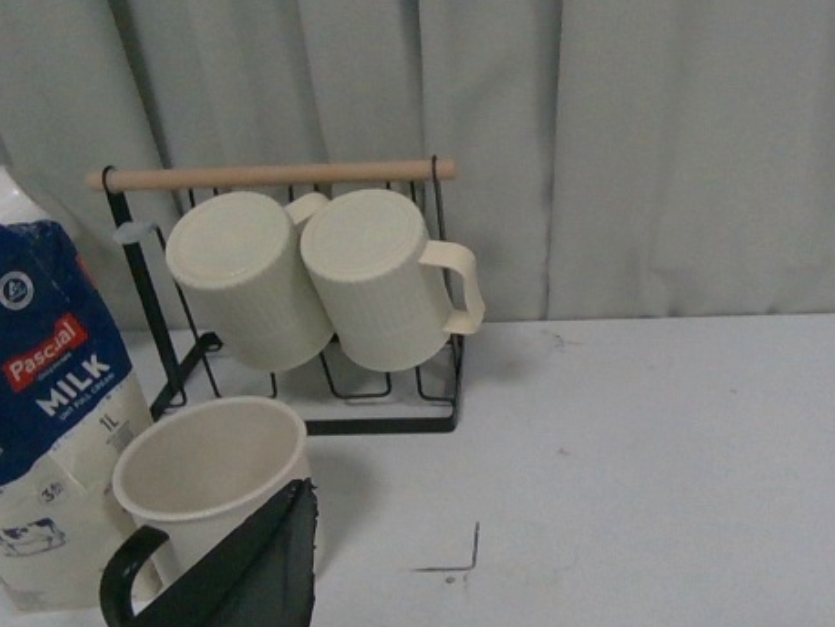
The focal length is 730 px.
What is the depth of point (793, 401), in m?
0.540
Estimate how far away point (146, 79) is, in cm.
52.3
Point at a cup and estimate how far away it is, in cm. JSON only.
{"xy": [374, 265], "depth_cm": 42.0}
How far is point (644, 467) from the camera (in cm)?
48.3
